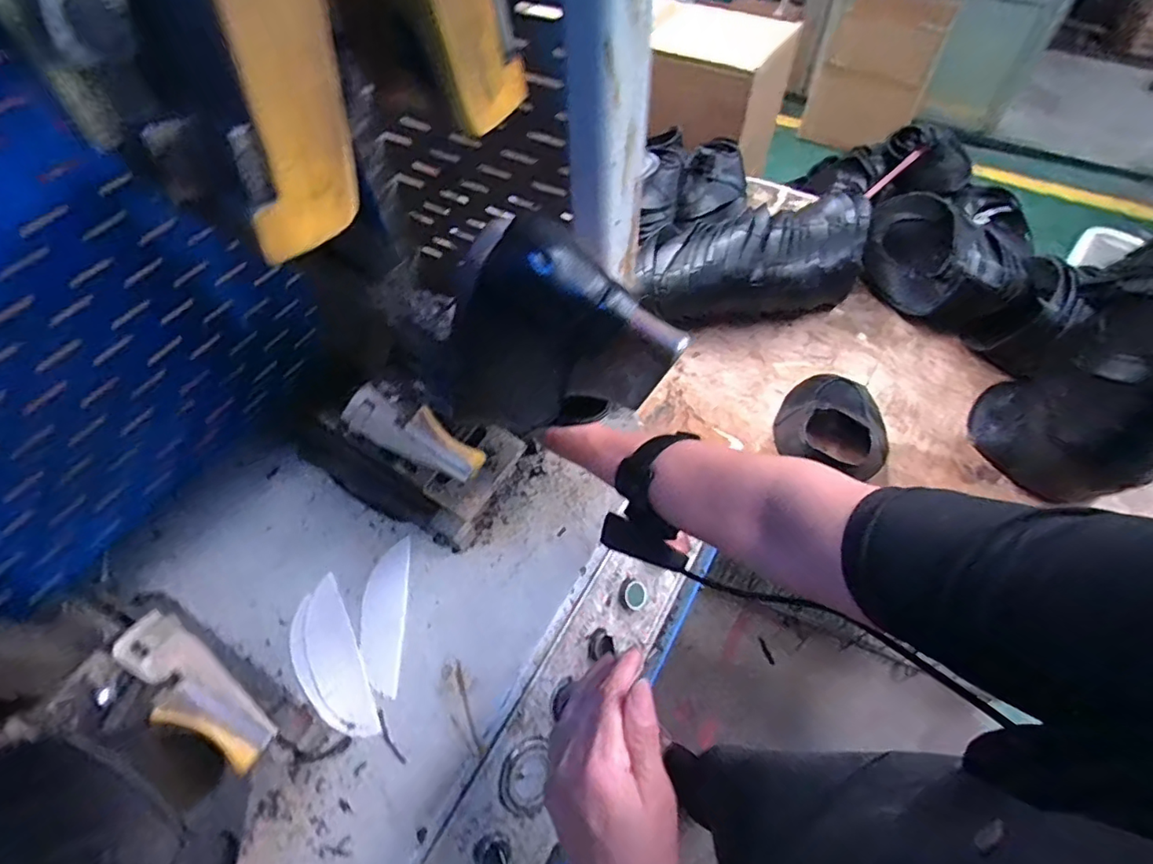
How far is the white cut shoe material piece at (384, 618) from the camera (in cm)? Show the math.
Edge pixels: (404, 538), (386, 699)
Physical size ≈ 15.9 cm
Apparent size = √((404 - 386)² + (699 - 538)²) = 162 px
Focal length ≈ 560 px
Distance = focal length × physical size / apparent size = 560 × 15.9 / 162 = 55.0 cm
